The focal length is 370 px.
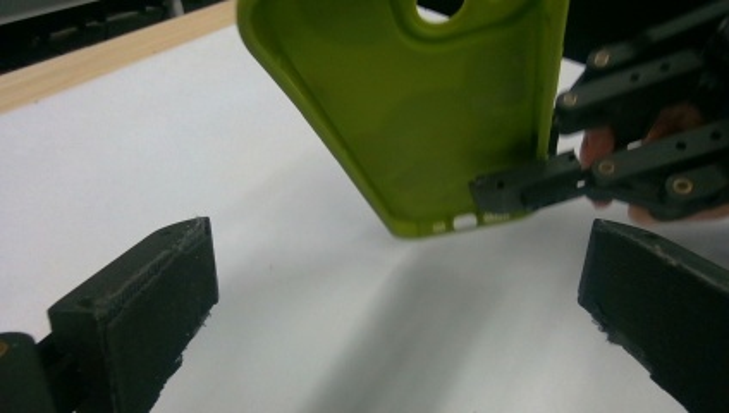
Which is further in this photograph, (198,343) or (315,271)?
(315,271)

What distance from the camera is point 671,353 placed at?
6.7cm

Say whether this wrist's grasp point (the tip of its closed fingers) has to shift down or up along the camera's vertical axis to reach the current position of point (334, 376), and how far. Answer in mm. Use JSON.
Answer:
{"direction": "down", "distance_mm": 73}

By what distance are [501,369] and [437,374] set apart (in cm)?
3.4

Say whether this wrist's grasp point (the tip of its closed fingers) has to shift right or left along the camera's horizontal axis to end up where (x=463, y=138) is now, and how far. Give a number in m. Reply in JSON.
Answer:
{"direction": "right", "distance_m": 0.027}

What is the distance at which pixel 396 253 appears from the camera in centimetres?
22.6

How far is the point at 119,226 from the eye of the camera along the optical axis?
0.218m

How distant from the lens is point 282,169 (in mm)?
263

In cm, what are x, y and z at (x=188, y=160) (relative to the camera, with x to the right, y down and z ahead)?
(-12.3, -3.2, 25.9)

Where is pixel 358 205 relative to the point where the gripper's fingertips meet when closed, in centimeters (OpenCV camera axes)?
(-1.4, -0.8, 13.4)

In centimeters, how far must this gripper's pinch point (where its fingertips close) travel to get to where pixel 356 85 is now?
4.6

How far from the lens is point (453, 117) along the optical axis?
0.425 ft

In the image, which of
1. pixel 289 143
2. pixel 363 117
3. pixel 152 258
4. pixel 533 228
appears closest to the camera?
pixel 152 258

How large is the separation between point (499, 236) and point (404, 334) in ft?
0.313

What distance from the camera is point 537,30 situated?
104 millimetres

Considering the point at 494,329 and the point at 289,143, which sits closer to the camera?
the point at 494,329

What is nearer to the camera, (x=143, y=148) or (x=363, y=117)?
(x=363, y=117)

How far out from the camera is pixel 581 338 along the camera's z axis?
203 millimetres

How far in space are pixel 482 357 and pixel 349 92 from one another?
15.0 cm

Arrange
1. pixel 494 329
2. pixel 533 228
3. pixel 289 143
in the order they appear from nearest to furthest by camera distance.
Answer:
1. pixel 494 329
2. pixel 533 228
3. pixel 289 143

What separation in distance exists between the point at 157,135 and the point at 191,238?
0.235 metres

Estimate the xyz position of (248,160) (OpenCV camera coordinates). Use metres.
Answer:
(-0.083, -0.033, 0.265)

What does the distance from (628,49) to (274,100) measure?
0.809 feet

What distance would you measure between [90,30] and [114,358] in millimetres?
2110

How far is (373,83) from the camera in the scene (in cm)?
11.4

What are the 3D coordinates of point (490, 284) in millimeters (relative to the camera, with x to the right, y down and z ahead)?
(74, 46, 219)

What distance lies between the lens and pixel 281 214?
237 millimetres
